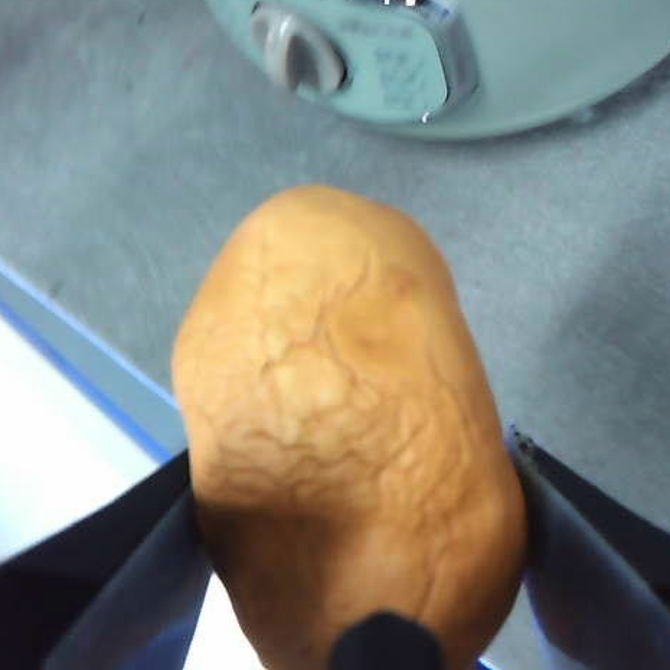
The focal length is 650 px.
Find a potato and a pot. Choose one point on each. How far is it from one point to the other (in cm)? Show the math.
Potato: at (353, 412), depth: about 8.9 cm
Pot: at (481, 38), depth: about 22.4 cm
Offset in the image plane: about 11.7 cm
Depth offset = 22.4 - 8.9 = 13.5 cm
Distance = sqrt(offset in the image plane^2 + depth offset^2) = sqrt(11.7^2 + 13.5^2) = 17.9 cm
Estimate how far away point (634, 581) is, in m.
0.082
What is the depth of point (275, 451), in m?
0.089
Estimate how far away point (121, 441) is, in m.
0.322
